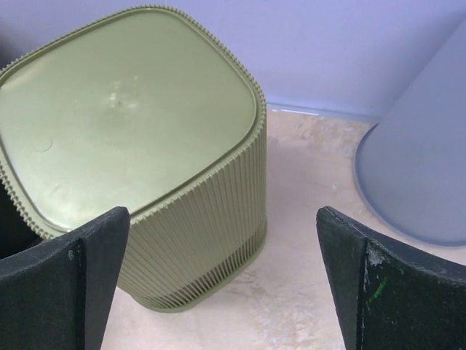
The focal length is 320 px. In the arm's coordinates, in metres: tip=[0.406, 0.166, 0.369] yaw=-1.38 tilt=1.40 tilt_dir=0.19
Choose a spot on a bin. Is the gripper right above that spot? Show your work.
Bin: at (129, 124)
Going straight down, the gripper lands at: (233, 306)
Error right in the image ≈ -0.074 m
Error up in the image ≈ 0.095 m
Image right, in the arm's axes = (cos(yaw), sin(yaw)) = (cos(-1.38), sin(-1.38)) = (0.190, -0.982)
Image up, in the arm's axes = (-sin(yaw), cos(yaw)) = (0.982, 0.190)
Move = error right × image right + error up × image up = -0.074 × (0.190, -0.982) + 0.095 × (0.982, 0.190) = (0.079, 0.091) m
New position = tip + move = (0.406, 0.166) + (0.079, 0.091) = (0.485, 0.257) m
Length of the move = √(0.079² + 0.091²) = 0.121 m
Lined up (within 0.02 m)? 0.121 ≥ 0.02, so no
